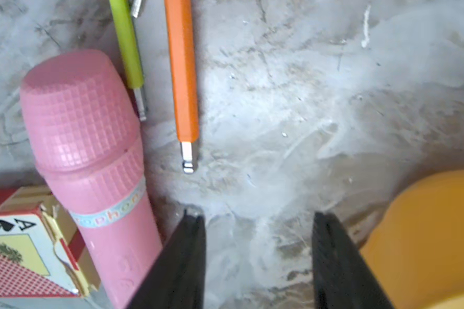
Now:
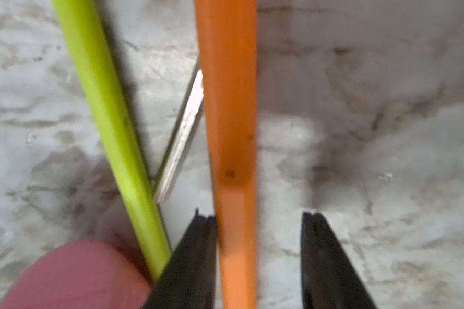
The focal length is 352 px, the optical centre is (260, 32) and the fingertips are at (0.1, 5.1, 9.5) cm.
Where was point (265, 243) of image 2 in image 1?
[202, 56]
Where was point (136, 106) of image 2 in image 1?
out of view
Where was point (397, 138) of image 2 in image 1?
out of view
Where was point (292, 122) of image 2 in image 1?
out of view
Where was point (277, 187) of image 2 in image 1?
[207, 4]
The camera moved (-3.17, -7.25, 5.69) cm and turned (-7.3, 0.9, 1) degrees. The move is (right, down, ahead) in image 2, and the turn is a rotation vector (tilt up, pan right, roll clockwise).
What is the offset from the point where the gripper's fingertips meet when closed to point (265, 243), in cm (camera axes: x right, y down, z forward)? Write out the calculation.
Match in image 1: (202, 56)
Lens distortion: small
With the camera's turn undone = (202, 56) rotated by (7.3, -0.9, -1) degrees = (196, 12)
Shift in y = 12 − 243 = -231 px
Pixels from centre = 12 − 32 = -20 px
Depth = (focal length × move down − pixels from centre × move ahead) ÷ shift = (352 × (-7.25) − (-20) × 5.69) ÷ (-231) = (-2552 − (-113.8)) ÷ (-231) = -2438.2 ÷ (-231) = 10.6 cm
Right of the camera ≈ 0.1 cm
Down from the camera ≈ 5.9 cm
Offset = (right, down, depth) − fingertips = (0.1, 5.9, 10.6) − (0.1, 5.1, 9.5) = (0.0, 0.8, 1.1) cm
Between the fingers? maybe
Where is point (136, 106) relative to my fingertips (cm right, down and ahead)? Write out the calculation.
Match in image 1: out of view, so can't triangulate
Depth ≈ 9.3 cm
Right of the camera ≈ -3.3 cm
Down from the camera ≈ 1.8 cm
Offset = (right, down, depth) − fingertips = (-3.3, 1.8, 9.3) − (0.1, 5.1, 9.5) = (-3.4, -3.3, -0.2) cm
Between the fingers? no
